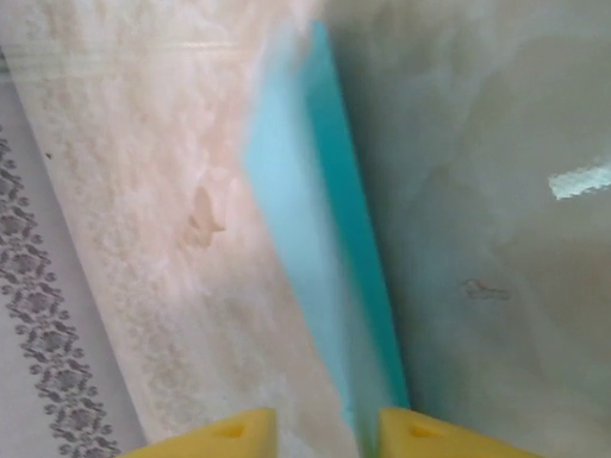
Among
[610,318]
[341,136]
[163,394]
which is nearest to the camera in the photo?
[610,318]

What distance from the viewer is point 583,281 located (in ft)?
0.288

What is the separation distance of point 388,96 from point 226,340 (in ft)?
0.604

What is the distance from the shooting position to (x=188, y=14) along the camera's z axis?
0.638 feet

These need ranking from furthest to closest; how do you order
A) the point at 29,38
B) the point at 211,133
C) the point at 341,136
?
1. the point at 29,38
2. the point at 211,133
3. the point at 341,136

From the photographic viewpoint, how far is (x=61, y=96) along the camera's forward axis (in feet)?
1.475

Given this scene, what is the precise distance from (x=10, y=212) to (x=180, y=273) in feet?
1.670

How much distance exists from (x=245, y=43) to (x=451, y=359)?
123mm

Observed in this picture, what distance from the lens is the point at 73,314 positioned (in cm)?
67.9

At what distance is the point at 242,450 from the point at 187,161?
18.6 centimetres

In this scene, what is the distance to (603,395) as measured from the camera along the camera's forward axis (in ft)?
0.294

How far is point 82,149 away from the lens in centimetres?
43.4

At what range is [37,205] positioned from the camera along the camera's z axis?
689 millimetres

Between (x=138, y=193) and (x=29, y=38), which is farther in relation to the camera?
(x=29, y=38)

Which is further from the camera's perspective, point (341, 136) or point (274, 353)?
point (274, 353)

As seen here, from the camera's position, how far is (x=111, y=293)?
52.7 cm

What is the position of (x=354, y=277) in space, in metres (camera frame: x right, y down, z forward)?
(0.014, 0.014, 0.132)

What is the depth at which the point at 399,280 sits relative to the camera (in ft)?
0.430

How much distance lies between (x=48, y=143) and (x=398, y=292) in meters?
0.585

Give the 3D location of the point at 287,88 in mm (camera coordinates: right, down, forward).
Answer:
(-5, -44, 150)

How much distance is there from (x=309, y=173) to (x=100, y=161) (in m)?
0.301

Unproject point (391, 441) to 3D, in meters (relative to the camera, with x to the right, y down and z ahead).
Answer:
(0.014, 0.035, 0.075)

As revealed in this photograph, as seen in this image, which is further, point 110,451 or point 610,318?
point 110,451
